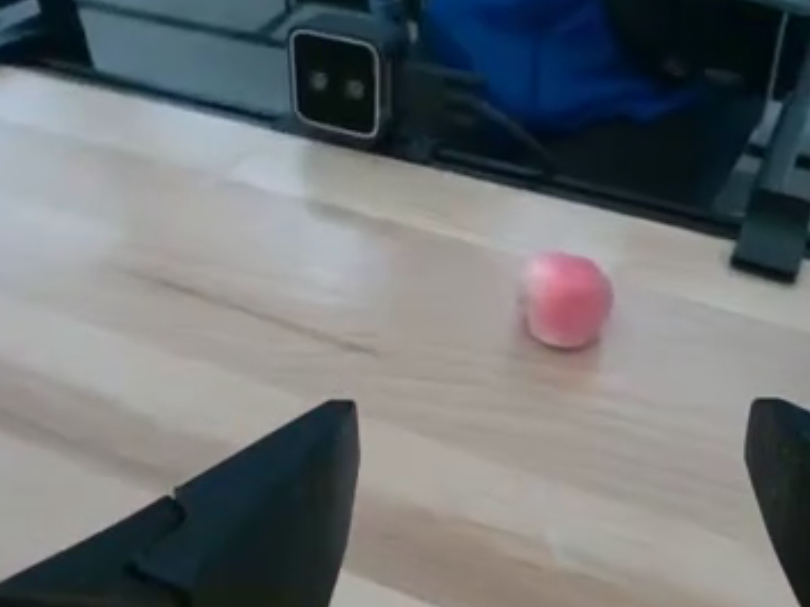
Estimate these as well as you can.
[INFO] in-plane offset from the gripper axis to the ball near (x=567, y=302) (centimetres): right: 1 and down: 2
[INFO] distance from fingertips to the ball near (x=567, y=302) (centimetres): 13
